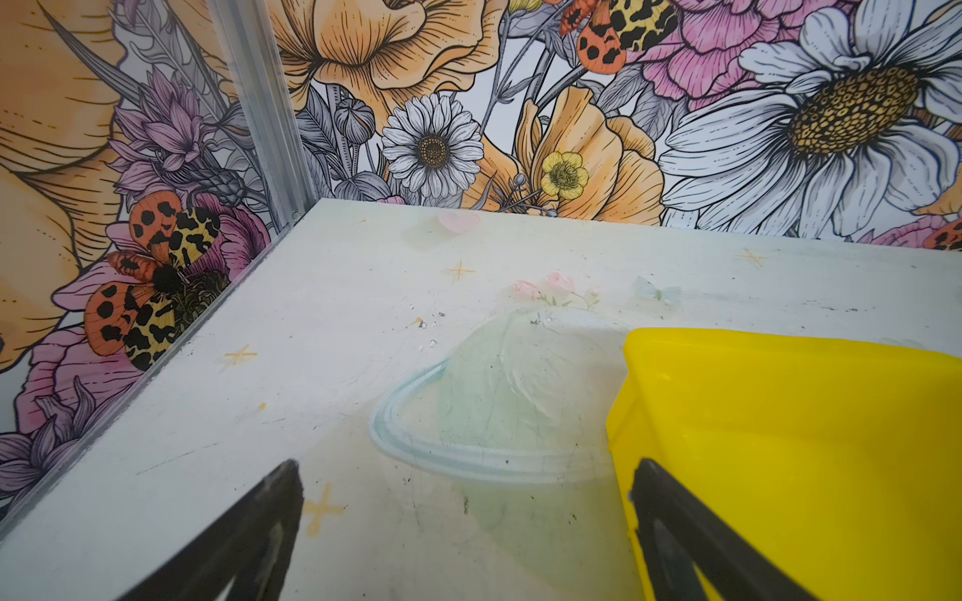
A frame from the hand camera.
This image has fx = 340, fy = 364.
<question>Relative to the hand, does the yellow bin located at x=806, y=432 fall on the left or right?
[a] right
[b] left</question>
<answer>[a] right</answer>
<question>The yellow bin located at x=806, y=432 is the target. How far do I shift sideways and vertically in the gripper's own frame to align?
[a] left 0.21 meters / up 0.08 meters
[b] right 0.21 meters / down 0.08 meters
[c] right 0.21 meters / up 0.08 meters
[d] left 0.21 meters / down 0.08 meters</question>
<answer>[b] right 0.21 meters / down 0.08 meters</answer>
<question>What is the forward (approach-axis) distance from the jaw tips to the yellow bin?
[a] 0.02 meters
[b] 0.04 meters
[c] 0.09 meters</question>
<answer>[c] 0.09 meters</answer>
